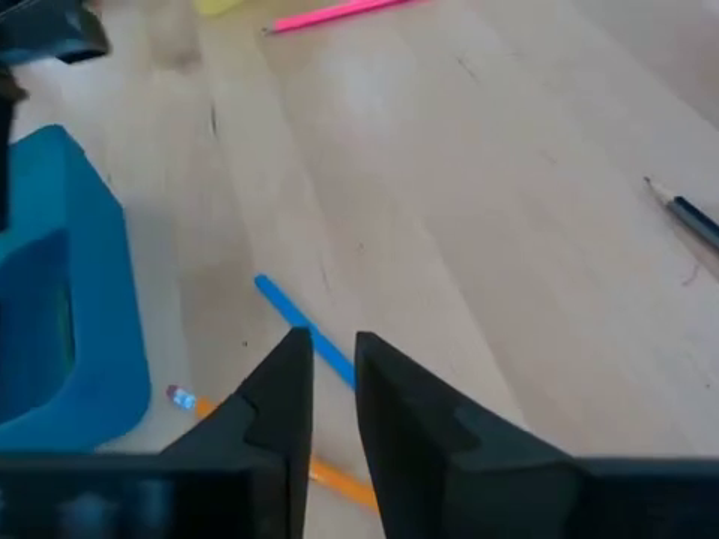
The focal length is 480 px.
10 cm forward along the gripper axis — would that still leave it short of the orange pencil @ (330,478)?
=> No
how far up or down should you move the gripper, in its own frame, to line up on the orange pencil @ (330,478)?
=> Down 10.6 cm
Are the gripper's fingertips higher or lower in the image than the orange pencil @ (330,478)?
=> Higher
